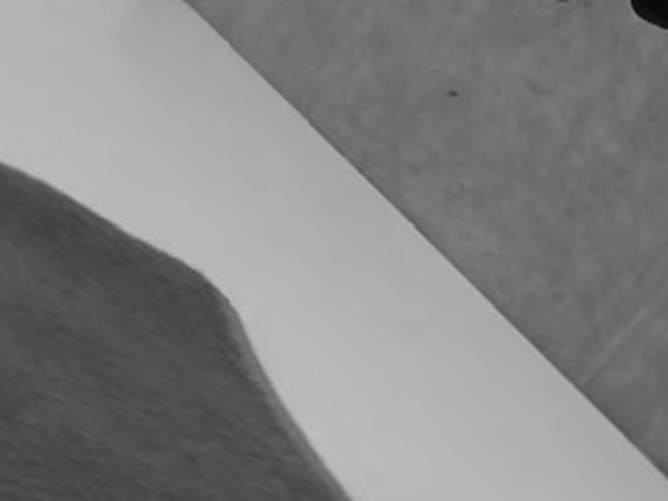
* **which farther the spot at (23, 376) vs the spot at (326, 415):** The spot at (326, 415)
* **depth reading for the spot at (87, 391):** 0.41 metres
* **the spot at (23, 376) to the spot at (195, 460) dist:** 0.08 metres
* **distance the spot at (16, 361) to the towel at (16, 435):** 0.04 metres
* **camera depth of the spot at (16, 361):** 0.40 metres
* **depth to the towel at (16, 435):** 0.37 metres
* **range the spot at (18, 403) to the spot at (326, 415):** 0.16 metres
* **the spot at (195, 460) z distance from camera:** 0.41 metres
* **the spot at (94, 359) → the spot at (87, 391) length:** 0.02 metres
